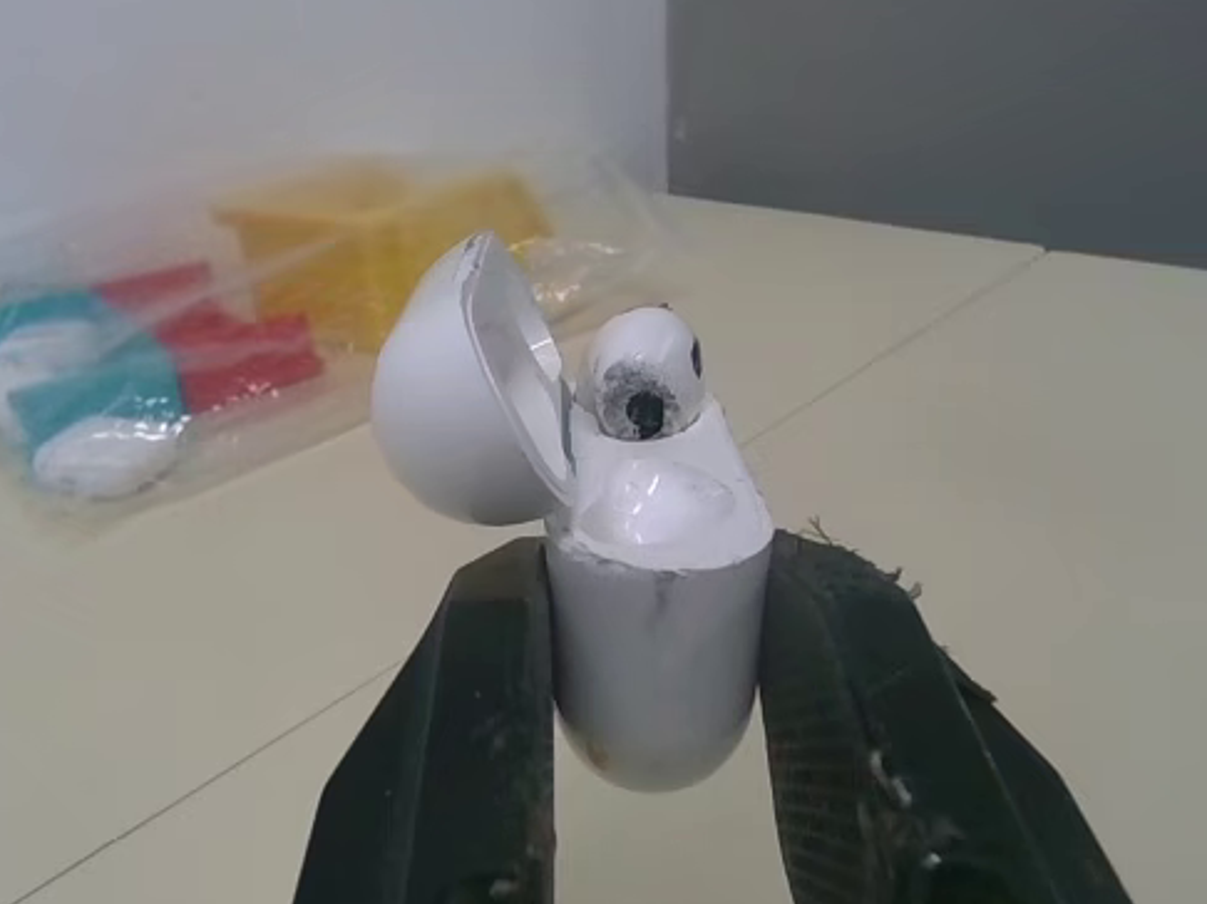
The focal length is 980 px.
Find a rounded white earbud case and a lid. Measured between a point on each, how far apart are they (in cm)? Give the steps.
Rounded white earbud case: at (632, 470), depth ≈ 8.1 cm
Lid: at (470, 396), depth ≈ 7.8 cm
Difference in the image plane ≈ 1.4 cm
Depth difference = 8.1 - 7.8 = 0.3 cm
Distance = sqrt(difference in the image plane^2 + depth difference^2) = sqrt(1.4^2 + 0.3^2) = 1.4 cm
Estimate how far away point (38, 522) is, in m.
0.382
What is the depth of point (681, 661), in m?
0.082
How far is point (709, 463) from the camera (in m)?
0.083
